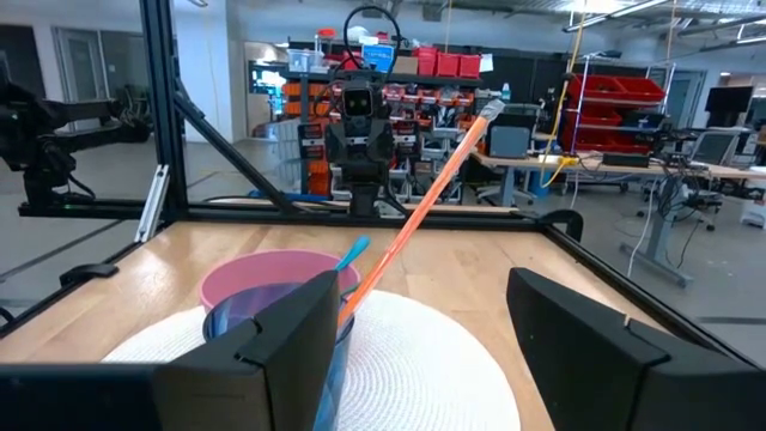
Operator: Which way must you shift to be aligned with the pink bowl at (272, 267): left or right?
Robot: Left.
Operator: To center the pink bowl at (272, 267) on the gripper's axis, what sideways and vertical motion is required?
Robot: Left by 13.5 centimetres; down by 14.6 centimetres.
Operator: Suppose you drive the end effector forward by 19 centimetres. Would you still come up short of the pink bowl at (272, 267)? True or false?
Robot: True.
